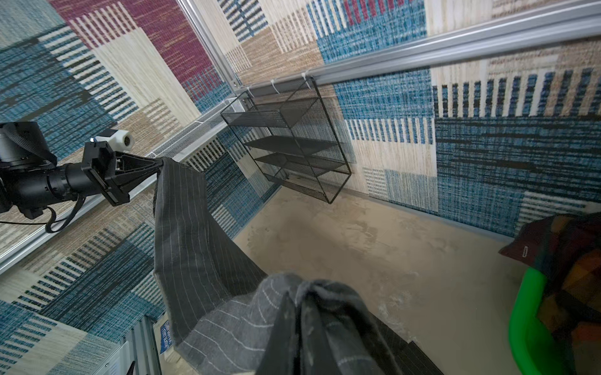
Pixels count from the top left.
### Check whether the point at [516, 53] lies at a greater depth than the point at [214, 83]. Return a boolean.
false

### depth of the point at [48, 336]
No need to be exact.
60 cm

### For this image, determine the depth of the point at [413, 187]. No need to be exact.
55 cm

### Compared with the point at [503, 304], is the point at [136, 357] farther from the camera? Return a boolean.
true

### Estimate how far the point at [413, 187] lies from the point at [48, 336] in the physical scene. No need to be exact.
109 cm

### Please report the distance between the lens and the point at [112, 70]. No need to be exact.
57 cm

